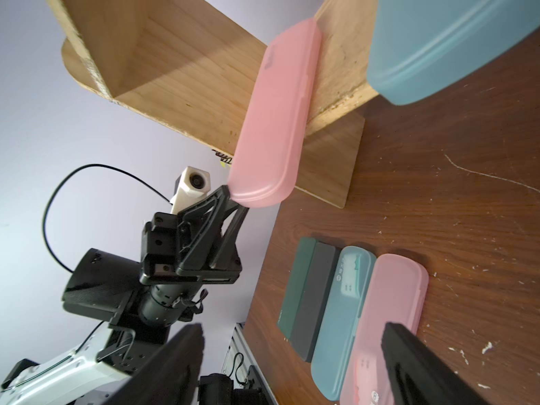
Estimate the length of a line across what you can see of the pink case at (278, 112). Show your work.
Physical size ~ 21.1 cm
Endpoints: (254, 207), (303, 21)
Size in the image = sqrt((303 - 254)**2 + (207 - 21)**2) = 192 px
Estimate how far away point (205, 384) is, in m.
0.467
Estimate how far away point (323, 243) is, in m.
0.474
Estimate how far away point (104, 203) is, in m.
0.637
